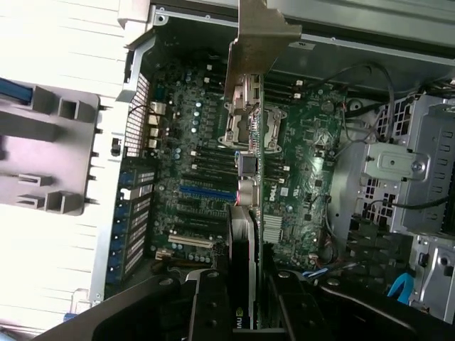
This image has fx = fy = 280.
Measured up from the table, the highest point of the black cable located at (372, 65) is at 11.6 cm.
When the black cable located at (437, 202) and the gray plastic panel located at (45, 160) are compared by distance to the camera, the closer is the black cable.
